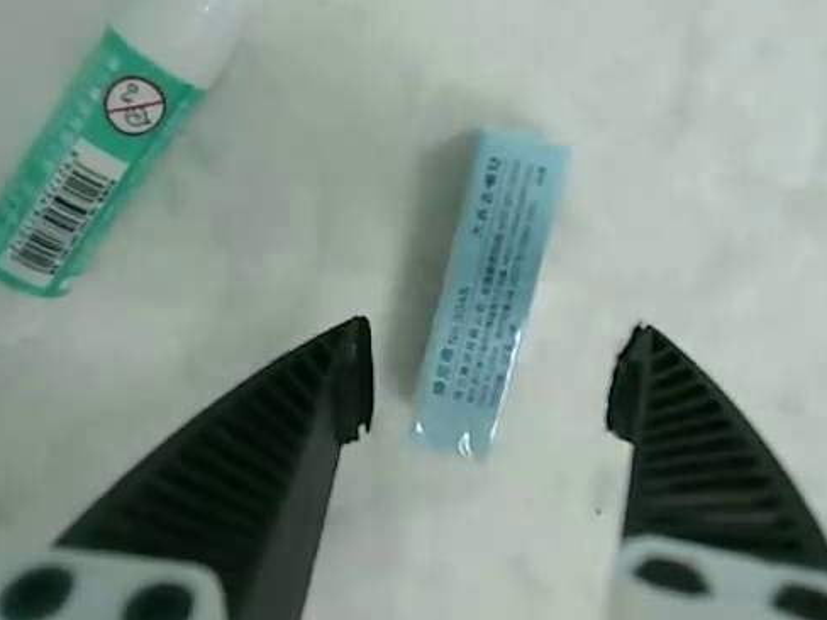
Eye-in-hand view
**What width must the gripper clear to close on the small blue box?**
roughly 0.6 inches

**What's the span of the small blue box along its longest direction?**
roughly 2.3 inches

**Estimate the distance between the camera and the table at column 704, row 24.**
roughly 5.5 inches

